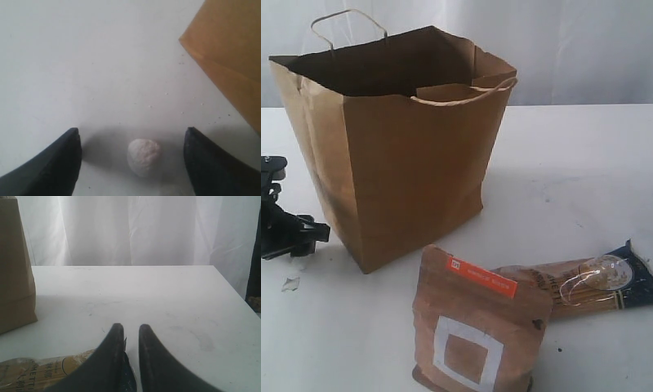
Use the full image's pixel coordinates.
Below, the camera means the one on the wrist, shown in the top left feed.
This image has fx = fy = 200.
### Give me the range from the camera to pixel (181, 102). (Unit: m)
About 0.137 m.

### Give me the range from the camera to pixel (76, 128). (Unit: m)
About 0.115 m.

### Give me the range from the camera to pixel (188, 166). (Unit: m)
About 0.112 m.

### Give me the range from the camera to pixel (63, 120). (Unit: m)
About 0.126 m.

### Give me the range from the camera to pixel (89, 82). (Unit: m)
About 0.132 m.

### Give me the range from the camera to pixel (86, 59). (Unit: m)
About 0.133 m.

